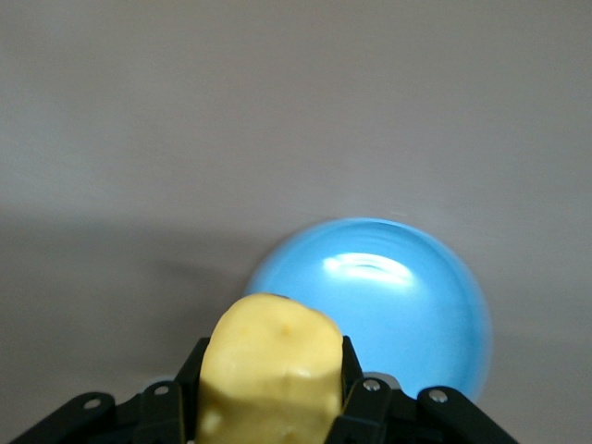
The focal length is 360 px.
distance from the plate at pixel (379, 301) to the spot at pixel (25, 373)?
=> Straight line: 31.2 centimeters.
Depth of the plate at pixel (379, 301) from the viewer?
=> 30.6 centimeters.
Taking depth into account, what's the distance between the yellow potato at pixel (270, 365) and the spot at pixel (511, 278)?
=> Straight line: 27.3 centimeters.
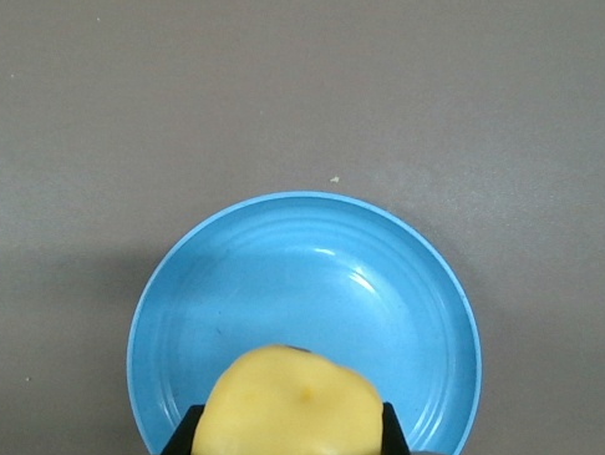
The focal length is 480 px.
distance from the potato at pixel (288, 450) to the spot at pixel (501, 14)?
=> Straight line: 27.1 centimeters.
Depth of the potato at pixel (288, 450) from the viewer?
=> 12.8 centimeters.
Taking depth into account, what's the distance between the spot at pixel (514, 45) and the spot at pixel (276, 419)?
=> Straight line: 25.6 centimeters.
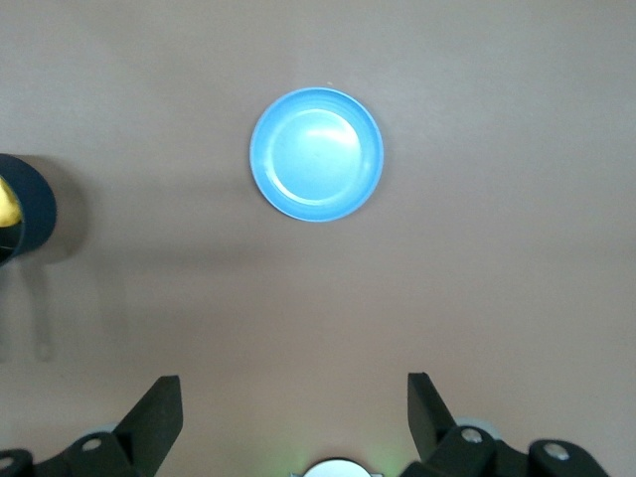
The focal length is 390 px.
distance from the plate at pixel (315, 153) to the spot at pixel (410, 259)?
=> Straight line: 23.4 centimeters.
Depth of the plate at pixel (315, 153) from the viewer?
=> 58.7 centimeters.
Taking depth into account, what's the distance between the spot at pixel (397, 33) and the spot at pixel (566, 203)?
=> Straight line: 38.2 centimeters.
